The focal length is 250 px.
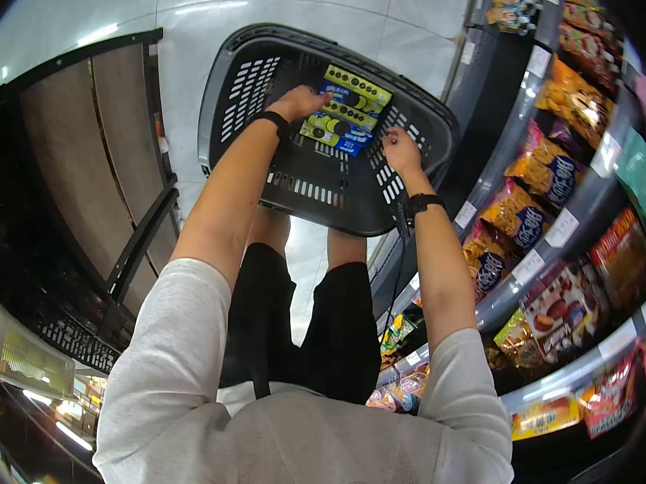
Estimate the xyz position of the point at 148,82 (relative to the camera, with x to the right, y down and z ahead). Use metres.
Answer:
(-0.625, -0.590, 0.595)

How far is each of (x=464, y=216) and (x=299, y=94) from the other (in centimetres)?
57.7

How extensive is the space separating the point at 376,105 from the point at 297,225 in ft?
2.672

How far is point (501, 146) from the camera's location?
1.635 feet

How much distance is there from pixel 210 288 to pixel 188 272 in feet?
0.081

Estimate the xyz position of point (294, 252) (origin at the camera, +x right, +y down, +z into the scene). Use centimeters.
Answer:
(-16.3, 6.0, 144.4)

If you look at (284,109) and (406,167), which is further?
(406,167)

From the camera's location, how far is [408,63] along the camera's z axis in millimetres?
628

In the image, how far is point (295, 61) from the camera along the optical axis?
2.206ft

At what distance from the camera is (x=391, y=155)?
46.9cm

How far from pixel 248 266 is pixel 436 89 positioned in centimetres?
86.7

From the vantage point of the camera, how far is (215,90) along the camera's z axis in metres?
0.368

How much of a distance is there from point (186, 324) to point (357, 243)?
0.552m

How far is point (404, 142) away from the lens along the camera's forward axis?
1.560ft

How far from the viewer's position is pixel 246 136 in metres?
0.298

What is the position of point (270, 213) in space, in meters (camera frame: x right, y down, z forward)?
(-0.154, -0.084, 0.710)

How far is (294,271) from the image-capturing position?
59.96 inches

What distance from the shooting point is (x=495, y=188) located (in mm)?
549

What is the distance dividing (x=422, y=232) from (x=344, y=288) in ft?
0.876
